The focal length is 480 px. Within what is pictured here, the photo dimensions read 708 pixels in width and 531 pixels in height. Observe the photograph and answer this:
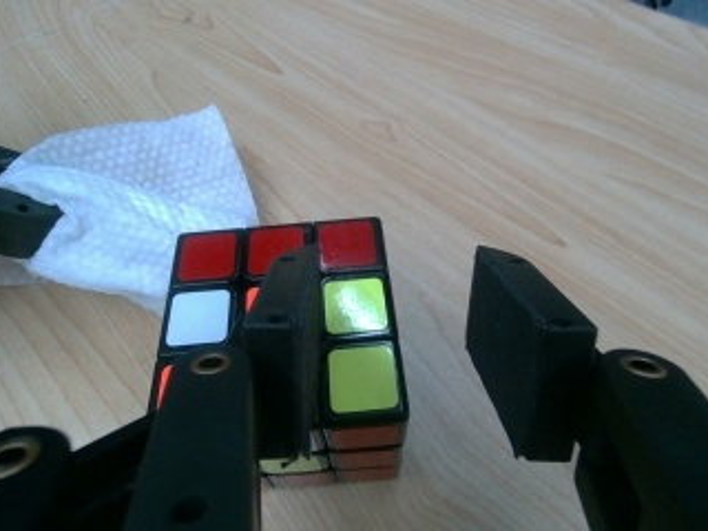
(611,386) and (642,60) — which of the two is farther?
(642,60)

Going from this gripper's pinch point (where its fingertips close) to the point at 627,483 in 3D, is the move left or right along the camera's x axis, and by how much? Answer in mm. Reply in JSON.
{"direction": "right", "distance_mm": 28}

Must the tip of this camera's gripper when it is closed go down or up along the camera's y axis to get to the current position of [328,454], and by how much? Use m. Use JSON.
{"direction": "down", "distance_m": 0.036}

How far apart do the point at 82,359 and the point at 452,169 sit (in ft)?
0.554

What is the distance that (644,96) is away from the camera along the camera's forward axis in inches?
9.57

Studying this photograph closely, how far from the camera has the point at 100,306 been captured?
18.5 centimetres

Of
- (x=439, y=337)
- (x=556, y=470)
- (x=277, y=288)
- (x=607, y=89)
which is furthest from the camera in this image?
(x=607, y=89)

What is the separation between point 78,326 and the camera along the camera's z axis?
0.180 meters

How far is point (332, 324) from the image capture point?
0.098 m

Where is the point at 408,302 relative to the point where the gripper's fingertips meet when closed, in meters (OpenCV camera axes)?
(0.013, 0.007, 0.068)

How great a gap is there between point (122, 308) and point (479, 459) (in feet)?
0.456

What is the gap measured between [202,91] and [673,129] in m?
0.239

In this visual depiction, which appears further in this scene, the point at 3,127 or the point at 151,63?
the point at 151,63

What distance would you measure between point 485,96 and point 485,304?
0.186m

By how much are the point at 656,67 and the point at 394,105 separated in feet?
0.467

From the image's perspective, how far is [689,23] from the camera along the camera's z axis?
0.279 meters

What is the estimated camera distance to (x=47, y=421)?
0.159 metres

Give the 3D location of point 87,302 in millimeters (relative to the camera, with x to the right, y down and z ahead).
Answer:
(-104, 14, 186)

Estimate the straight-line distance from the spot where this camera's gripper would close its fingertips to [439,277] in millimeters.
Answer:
77

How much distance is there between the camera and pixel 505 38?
279 mm

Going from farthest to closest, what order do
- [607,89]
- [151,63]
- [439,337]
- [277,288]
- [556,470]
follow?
[151,63], [607,89], [439,337], [556,470], [277,288]

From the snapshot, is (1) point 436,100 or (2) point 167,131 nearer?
(2) point 167,131

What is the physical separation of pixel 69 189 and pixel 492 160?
170 mm

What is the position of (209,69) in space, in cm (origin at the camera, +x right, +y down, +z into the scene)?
(-8.3, -11.3, 27.4)

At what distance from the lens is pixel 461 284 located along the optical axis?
0.601 feet

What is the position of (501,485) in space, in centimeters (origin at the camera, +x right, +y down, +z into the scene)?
(4.4, 6.5, 14.2)

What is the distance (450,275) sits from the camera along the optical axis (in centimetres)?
18.6
